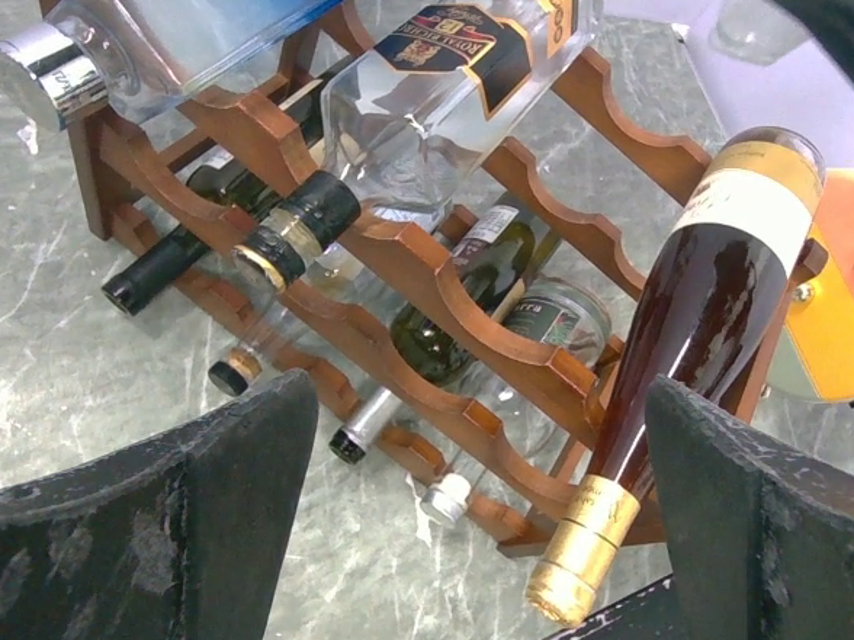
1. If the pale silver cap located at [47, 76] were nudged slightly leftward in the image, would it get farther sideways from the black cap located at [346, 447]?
Yes.
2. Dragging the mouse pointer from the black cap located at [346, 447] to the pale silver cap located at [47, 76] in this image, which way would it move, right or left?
Left.
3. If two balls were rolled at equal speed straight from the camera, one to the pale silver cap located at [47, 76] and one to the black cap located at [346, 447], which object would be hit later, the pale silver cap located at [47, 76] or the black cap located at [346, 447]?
The black cap.
